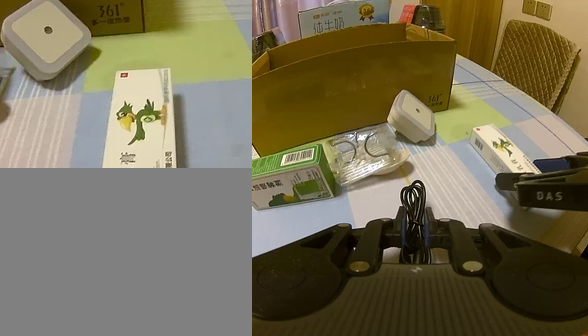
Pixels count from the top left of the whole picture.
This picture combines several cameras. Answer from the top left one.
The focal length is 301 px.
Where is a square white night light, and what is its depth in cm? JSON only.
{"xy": [46, 38], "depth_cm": 23.5}
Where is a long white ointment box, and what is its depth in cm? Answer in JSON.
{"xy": [138, 164], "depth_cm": 14.1}
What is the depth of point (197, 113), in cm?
21.4
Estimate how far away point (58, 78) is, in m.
0.25
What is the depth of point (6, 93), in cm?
24.4
